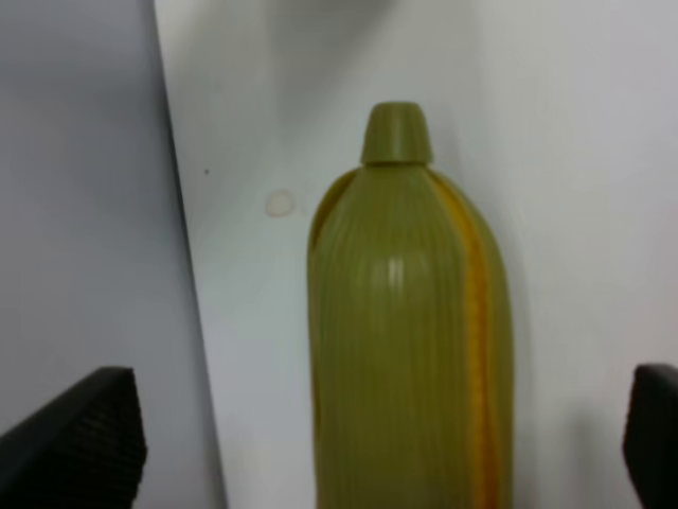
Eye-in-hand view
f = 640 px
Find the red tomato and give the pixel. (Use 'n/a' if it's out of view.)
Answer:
n/a
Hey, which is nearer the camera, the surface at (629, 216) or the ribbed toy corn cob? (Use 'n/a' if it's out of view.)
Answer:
ribbed toy corn cob
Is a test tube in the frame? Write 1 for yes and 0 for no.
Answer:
0
